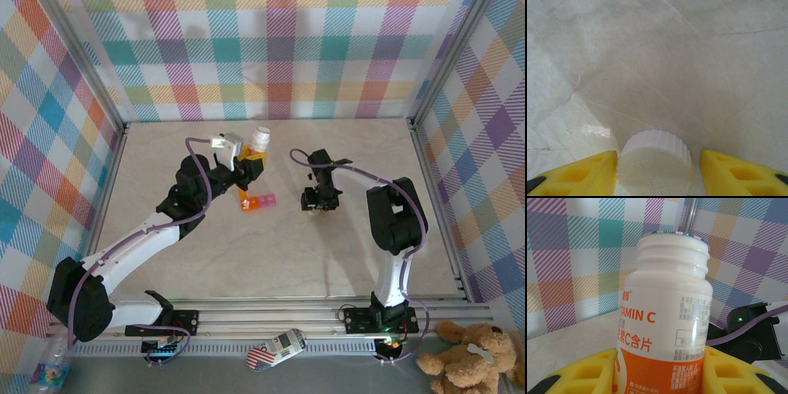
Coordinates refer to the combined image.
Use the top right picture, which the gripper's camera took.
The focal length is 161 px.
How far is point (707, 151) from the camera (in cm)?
8.6
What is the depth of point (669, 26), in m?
0.07
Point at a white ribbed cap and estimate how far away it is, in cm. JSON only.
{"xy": [654, 163], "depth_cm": 8.0}
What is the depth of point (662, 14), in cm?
7.1
